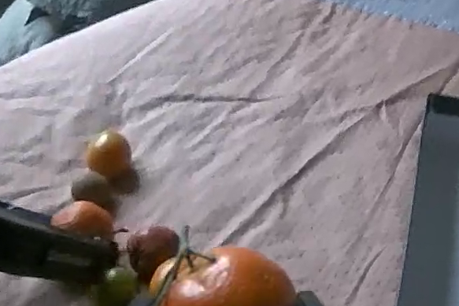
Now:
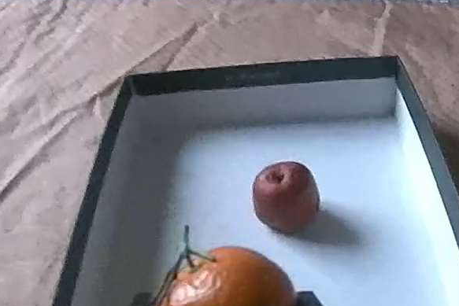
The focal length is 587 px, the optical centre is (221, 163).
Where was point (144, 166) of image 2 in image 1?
[434, 174]
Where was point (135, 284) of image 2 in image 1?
[434, 274]
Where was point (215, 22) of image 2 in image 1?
out of view
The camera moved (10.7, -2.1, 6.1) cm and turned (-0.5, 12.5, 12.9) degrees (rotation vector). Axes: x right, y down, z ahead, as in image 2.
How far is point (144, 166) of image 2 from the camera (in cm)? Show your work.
Same point in image 1: (434, 174)
Lens distortion: too large to triangulate
Depth ≈ 35.8 cm
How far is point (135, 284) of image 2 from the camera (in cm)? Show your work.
Same point in image 1: (434, 274)
Lens distortion: too large to triangulate
Depth ≈ 28.9 cm
